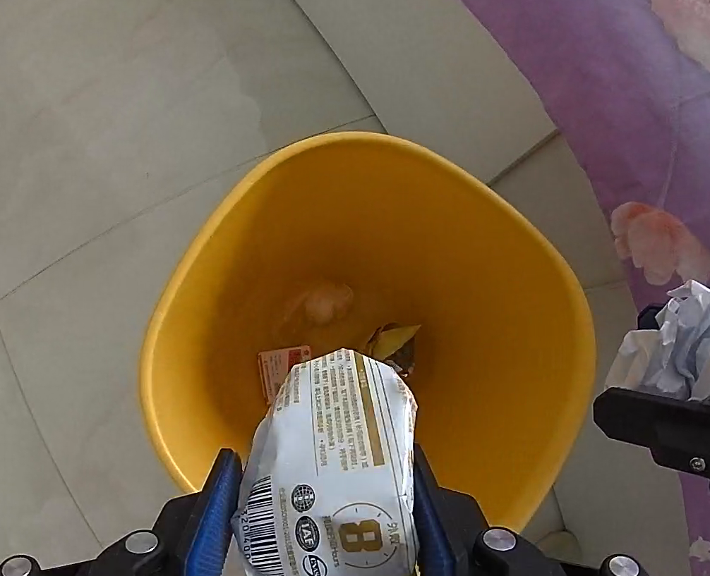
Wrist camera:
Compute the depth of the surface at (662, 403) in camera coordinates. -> approx. 9.6 centimeters
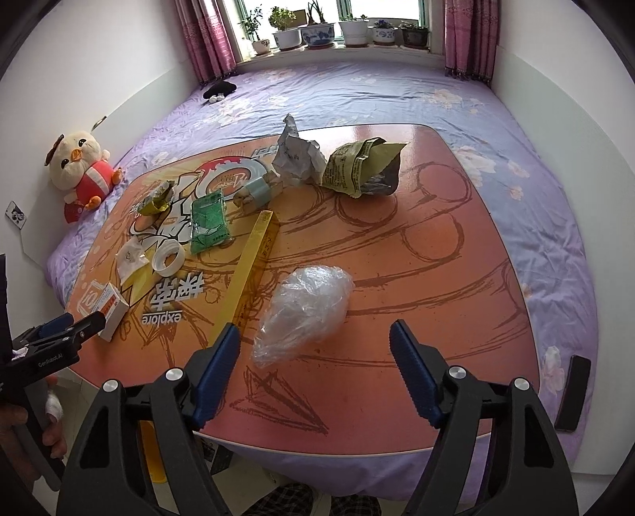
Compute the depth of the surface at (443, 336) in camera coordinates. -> approx. 14.7 centimeters
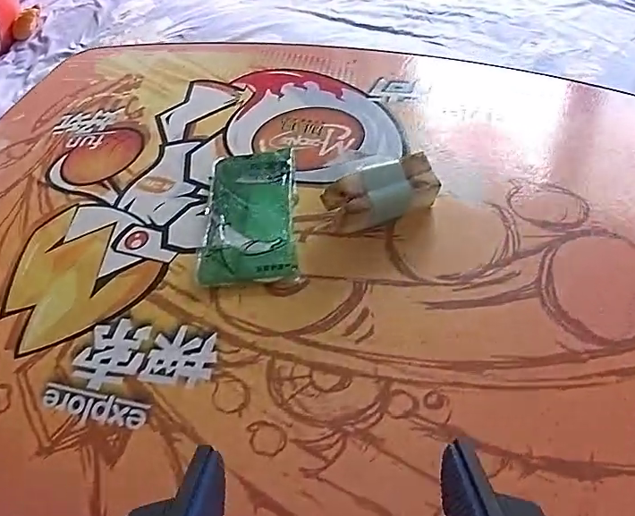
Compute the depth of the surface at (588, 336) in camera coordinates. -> approx. 20.3 centimeters
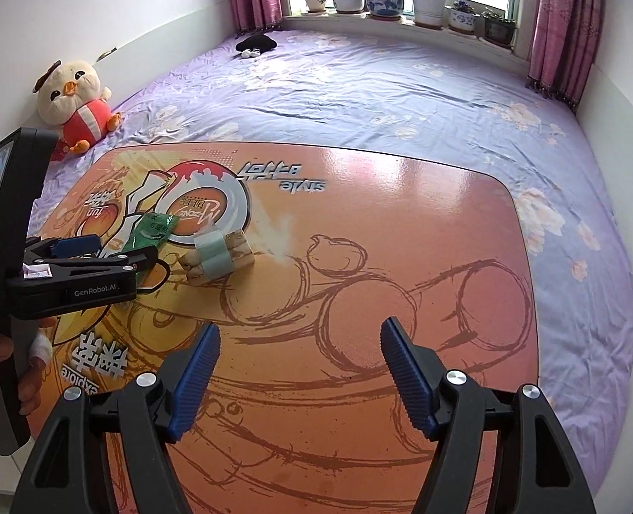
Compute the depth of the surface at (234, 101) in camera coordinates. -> approx. 88.8 centimeters
